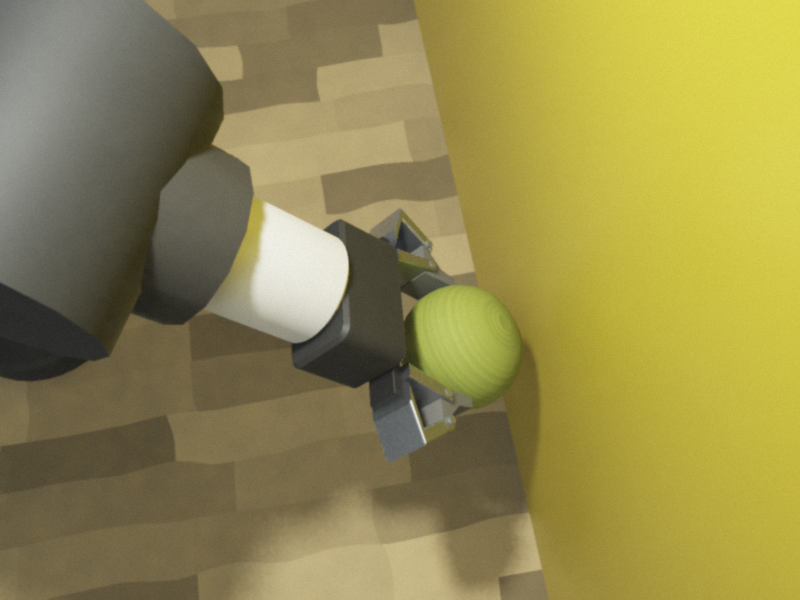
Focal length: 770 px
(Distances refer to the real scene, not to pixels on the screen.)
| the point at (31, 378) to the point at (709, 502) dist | 53.2 cm |
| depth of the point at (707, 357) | 22.7 cm |
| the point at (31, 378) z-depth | 60.6 cm |
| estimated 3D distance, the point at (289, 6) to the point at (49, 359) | 41.2 cm |
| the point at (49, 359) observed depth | 58.8 cm |
